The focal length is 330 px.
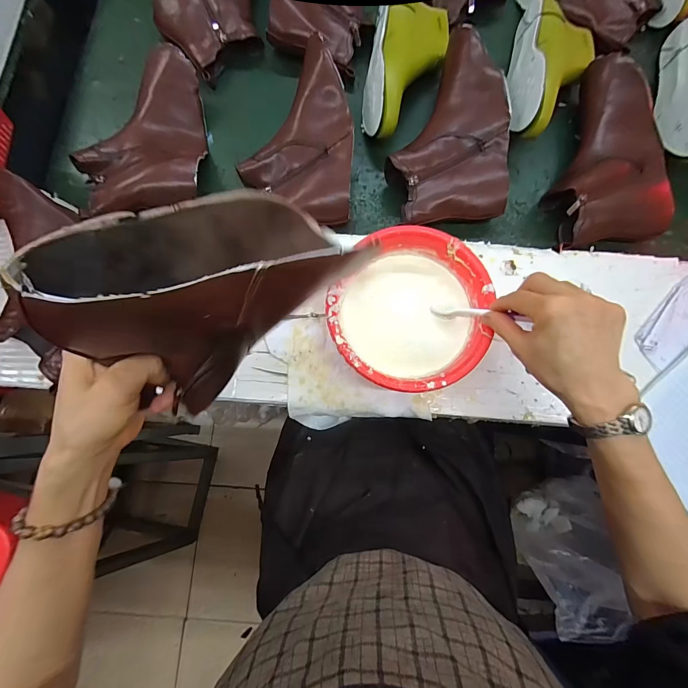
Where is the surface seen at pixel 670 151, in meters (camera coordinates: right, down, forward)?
(0.500, -0.295, 0.503)

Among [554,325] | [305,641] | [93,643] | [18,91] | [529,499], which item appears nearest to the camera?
[305,641]

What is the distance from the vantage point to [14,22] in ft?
1.827

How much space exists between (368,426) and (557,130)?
22.28 inches

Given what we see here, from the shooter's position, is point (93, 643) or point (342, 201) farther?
point (93, 643)

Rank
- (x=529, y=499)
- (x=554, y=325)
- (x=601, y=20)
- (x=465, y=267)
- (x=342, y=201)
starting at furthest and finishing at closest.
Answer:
(x=529, y=499), (x=601, y=20), (x=342, y=201), (x=465, y=267), (x=554, y=325)

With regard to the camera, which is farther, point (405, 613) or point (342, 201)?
point (342, 201)

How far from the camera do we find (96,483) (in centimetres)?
26.5

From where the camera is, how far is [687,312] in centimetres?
44.3

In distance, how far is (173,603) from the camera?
1.034 meters

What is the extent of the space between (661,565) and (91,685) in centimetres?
143.4

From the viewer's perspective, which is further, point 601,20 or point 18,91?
point 18,91

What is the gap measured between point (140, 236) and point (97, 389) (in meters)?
0.115

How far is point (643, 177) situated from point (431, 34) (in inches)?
15.13

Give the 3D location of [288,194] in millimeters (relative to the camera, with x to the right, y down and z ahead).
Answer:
(-80, -216, 475)

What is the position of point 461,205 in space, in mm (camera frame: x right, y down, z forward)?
(168, -198, 469)

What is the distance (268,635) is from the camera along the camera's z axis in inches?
9.07

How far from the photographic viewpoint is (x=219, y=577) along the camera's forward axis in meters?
1.088

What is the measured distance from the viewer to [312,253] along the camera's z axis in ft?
0.683

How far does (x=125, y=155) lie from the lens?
48.4cm

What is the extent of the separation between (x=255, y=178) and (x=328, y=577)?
0.508 metres

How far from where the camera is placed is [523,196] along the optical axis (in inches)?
20.30

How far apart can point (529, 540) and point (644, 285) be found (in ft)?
1.785
